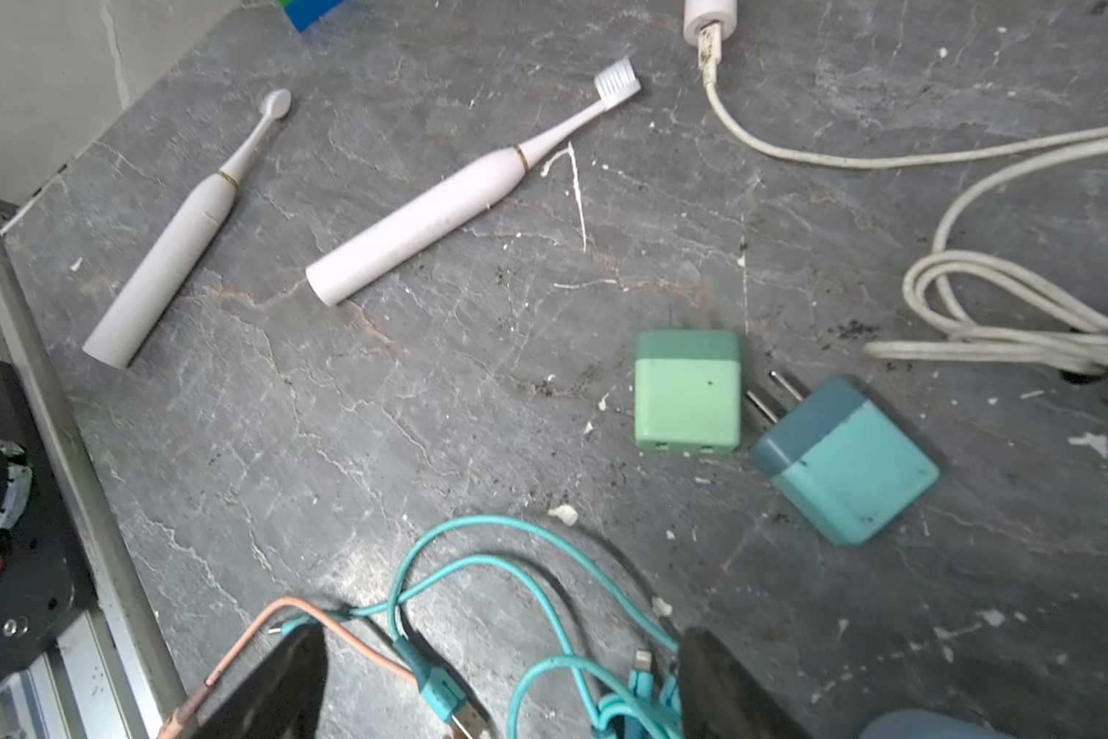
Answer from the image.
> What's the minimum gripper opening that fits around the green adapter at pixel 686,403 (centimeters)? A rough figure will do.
4 cm
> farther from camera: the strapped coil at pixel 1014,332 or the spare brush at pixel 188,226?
the spare brush
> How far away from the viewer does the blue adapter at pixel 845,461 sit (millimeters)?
176 mm
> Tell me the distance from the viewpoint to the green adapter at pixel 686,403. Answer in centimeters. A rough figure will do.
20 cm
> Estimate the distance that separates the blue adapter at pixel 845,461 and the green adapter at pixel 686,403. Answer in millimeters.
57 mm
